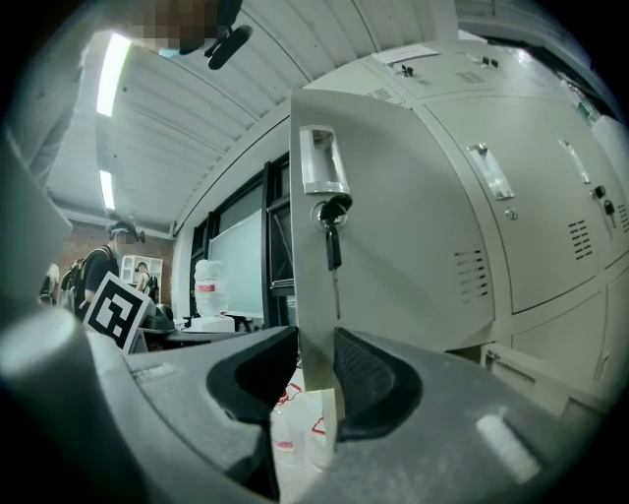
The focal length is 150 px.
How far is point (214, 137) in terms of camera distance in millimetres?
1406

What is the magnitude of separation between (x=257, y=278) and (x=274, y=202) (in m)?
0.832

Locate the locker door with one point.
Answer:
(394, 246)

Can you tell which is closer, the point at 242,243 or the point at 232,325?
the point at 232,325

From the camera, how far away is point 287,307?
1.401 meters

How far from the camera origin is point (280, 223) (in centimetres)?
151.4

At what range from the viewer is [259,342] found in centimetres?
7.8

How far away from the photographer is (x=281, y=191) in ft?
5.637

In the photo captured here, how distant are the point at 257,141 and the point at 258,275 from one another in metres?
1.550

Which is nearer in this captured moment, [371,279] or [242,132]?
[371,279]

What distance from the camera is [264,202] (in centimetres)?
151.8

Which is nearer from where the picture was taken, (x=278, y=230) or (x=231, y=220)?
(x=278, y=230)

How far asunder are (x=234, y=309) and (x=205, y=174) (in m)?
2.195

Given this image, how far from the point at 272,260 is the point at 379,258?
53.04 inches

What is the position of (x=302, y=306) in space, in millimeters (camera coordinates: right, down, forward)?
(-11, 42, 113)

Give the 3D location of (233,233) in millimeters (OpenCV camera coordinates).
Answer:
(-1187, -279, 1968)

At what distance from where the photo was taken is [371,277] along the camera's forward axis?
127 mm

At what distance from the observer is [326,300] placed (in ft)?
0.382
